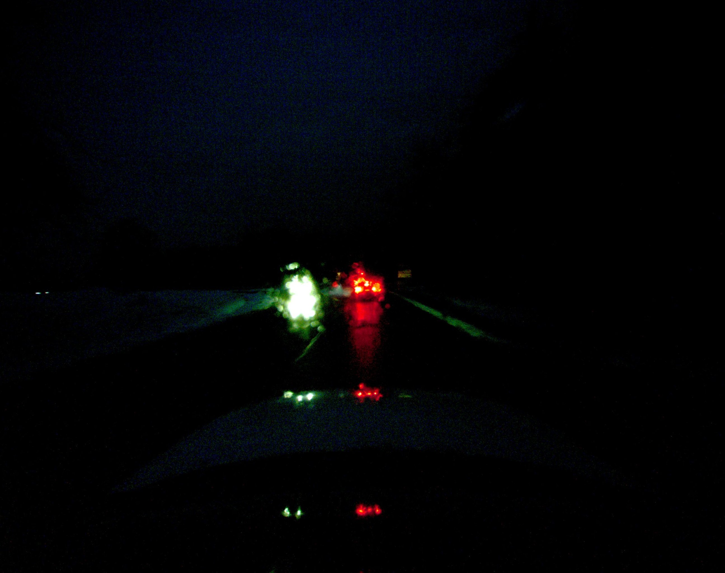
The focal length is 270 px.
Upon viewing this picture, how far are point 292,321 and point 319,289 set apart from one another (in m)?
19.6

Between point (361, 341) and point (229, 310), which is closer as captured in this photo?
point (361, 341)

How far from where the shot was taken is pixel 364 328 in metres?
8.97

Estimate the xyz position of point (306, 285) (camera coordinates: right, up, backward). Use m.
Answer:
(-8.16, -0.03, -36.47)

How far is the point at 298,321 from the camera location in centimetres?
1096

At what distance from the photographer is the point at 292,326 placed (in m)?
9.80

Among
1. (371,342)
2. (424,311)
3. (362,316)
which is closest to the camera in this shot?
(371,342)

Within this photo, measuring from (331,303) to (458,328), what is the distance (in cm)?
2299

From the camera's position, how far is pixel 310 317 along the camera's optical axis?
41.4 feet

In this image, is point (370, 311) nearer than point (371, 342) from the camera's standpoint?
No

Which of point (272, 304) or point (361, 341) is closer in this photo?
point (361, 341)

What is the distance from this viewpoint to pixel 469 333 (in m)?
7.91

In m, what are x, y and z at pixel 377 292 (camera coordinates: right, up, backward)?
(0.87, -0.66, -23.64)

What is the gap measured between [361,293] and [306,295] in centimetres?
1471

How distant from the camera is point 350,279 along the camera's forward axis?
31106 mm

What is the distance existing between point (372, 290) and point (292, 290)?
1600cm

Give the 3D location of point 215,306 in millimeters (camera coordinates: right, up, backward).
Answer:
(-10024, -1406, -17842)

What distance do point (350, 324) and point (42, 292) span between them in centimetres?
8034

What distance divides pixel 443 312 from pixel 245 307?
568 inches

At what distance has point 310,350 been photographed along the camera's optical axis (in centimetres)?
661

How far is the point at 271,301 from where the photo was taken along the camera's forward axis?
2348 cm

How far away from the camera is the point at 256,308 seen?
17779mm

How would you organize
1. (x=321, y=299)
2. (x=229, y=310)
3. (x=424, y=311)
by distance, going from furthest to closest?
(x=321, y=299), (x=229, y=310), (x=424, y=311)
